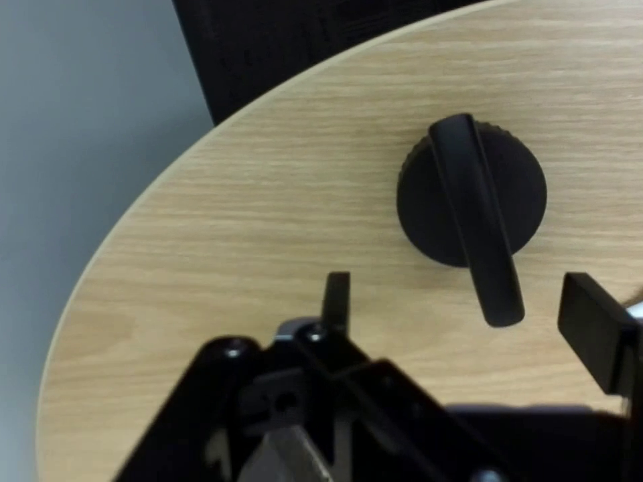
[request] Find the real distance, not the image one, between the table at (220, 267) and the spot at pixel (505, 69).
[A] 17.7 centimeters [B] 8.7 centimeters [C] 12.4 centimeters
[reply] A
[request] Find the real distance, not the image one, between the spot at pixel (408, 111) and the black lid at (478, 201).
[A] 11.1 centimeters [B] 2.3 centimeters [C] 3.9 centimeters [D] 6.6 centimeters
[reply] D
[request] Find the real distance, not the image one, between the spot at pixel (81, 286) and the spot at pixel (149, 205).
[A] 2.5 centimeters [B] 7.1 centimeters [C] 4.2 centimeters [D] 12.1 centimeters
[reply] B
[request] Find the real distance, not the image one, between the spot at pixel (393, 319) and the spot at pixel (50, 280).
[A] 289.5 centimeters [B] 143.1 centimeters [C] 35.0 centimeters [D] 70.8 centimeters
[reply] C
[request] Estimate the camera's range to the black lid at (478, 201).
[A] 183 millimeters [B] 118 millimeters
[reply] A
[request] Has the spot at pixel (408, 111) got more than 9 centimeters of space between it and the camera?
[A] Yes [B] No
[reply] A
